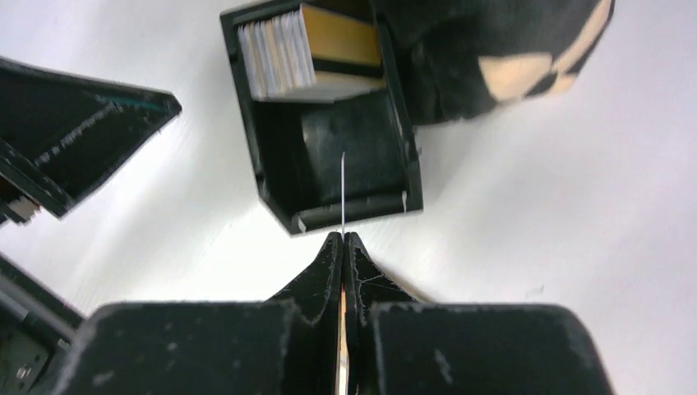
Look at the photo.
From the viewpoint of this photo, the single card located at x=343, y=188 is 33.2 cm away.
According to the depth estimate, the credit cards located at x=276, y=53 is 26.0 cm from the camera.
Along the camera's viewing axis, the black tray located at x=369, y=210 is 29.3 cm out.
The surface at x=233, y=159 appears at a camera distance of 34.9 cm.
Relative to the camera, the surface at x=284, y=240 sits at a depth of 34.9 cm.
